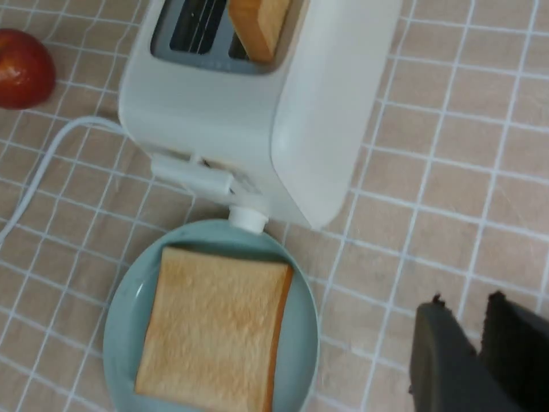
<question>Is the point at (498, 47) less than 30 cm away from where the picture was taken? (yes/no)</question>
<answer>No</answer>
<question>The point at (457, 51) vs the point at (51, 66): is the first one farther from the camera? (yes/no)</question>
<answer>No</answer>
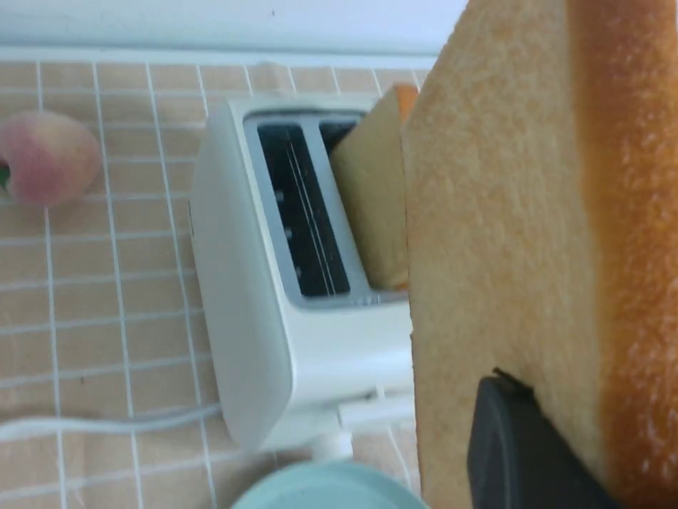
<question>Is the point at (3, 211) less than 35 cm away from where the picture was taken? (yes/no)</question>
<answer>No</answer>
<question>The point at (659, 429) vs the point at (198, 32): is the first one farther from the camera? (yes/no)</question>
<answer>No</answer>
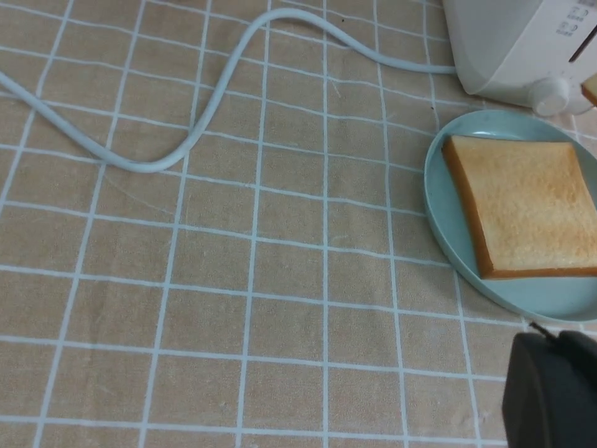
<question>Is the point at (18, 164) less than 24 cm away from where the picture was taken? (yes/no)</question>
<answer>No</answer>
